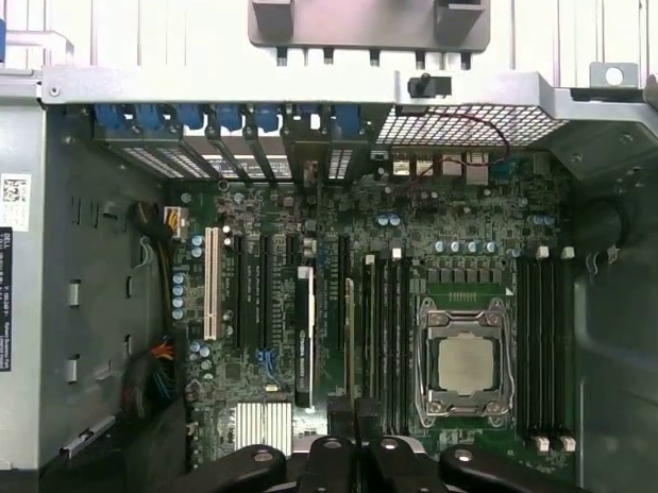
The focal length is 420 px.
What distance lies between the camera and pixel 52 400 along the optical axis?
193 millimetres

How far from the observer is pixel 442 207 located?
0.34m

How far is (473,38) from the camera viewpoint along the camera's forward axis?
1.193 feet

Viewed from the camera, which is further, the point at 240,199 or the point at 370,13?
the point at 370,13

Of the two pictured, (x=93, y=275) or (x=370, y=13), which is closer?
(x=93, y=275)

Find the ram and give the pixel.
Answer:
(350, 335)

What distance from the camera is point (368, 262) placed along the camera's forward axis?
317 millimetres

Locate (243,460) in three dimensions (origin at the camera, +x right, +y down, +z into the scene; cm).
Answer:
(-2.0, 5.1, 9.8)

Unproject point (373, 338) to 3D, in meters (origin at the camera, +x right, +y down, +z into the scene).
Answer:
(0.035, 0.073, 0.331)

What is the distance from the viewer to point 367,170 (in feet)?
1.10

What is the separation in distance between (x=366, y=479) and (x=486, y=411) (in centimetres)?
25.2

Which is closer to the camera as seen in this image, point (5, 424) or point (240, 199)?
point (5, 424)

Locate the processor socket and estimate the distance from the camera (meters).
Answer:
(461, 364), 0.327 meters

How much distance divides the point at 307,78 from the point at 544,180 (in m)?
0.24

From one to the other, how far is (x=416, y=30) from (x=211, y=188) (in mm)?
219

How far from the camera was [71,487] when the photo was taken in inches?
7.51

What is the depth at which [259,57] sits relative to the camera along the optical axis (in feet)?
1.19

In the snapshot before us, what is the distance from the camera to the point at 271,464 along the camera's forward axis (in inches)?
3.79

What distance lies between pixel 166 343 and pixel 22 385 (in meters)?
0.12
